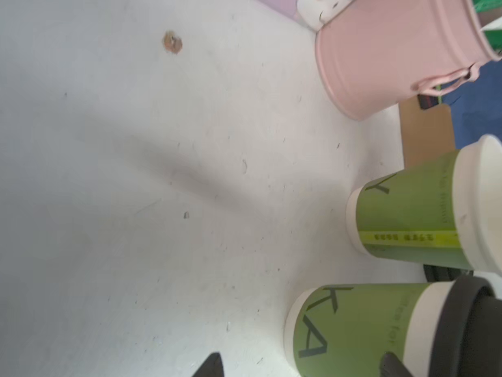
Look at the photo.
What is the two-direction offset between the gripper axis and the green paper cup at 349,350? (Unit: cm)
right by 3.1 centimetres; down by 4.3 centimetres
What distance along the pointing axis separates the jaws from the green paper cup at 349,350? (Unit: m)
0.036 metres
